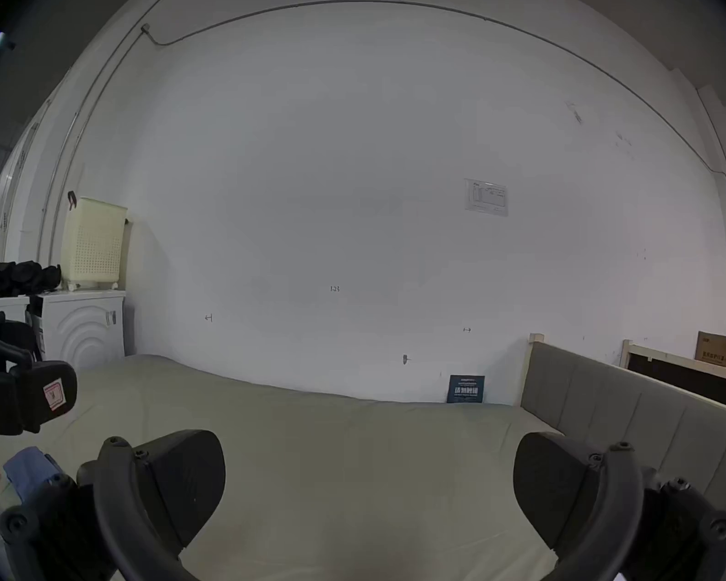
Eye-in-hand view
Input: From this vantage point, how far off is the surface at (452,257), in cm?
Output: I'd say 112.1 centimetres.
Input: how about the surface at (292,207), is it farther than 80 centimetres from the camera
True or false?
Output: true
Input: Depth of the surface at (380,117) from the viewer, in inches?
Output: The camera is 44.5 inches from the surface at (380,117).
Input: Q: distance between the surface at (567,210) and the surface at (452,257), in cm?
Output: About 76.8 centimetres apart.
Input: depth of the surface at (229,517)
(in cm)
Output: I'd say 33.2 centimetres.
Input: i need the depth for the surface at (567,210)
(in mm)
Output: Estimated at 1089 millimetres.
